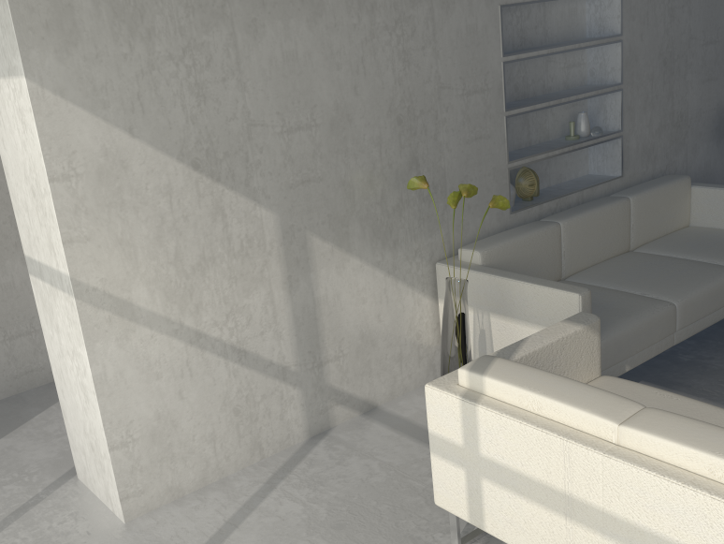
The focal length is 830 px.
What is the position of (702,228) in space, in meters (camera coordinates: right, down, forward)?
(1.87, -0.24, 4.66)

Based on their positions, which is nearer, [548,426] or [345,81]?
[548,426]

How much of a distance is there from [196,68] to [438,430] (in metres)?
1.52

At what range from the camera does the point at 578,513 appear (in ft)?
7.30

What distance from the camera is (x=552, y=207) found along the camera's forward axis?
4.36 m

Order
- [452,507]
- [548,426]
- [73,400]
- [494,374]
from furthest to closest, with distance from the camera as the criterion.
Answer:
1. [73,400]
2. [452,507]
3. [494,374]
4. [548,426]

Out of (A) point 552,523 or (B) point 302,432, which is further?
(B) point 302,432

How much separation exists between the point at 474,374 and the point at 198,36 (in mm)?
1532

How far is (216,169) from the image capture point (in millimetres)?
3077

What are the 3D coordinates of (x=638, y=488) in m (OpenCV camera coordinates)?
(0.68, 0.53, 2.05)

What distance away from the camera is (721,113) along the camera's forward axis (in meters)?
5.24

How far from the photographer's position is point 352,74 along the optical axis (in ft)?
11.2

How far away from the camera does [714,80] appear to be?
16.8ft

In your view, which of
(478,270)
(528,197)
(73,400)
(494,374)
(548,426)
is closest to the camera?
(548,426)

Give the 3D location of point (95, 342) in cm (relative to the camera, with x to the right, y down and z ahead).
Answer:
(-94, 25, 288)

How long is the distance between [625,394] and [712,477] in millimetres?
907

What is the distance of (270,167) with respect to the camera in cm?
323

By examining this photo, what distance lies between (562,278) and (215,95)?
2009mm

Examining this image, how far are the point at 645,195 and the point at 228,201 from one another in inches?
94.5

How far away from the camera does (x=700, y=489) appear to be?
1920mm

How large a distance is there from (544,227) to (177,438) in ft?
6.48

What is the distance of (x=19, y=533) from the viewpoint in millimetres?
3072

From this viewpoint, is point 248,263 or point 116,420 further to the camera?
point 248,263
